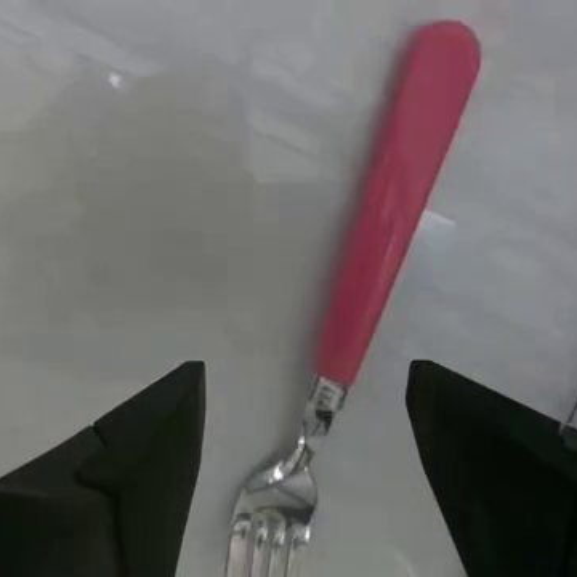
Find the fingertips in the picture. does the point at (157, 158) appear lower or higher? Higher
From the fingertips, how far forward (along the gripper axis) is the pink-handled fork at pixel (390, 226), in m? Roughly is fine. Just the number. 0.04
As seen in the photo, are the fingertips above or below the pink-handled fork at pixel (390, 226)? Below
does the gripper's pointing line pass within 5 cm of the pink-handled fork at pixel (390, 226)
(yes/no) Yes
